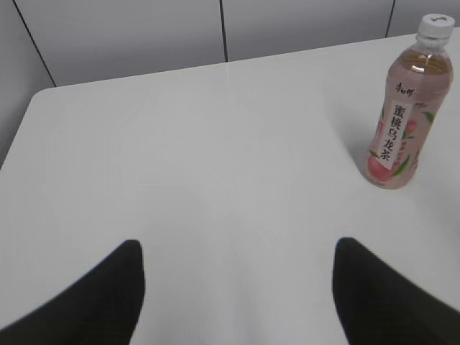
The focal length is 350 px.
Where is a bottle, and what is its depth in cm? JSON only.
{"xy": [420, 75], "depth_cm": 35.9}
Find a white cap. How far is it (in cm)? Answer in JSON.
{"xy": [436, 25], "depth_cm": 33.7}
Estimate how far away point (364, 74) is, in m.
0.662
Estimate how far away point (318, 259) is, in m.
0.400
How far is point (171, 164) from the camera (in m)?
0.530
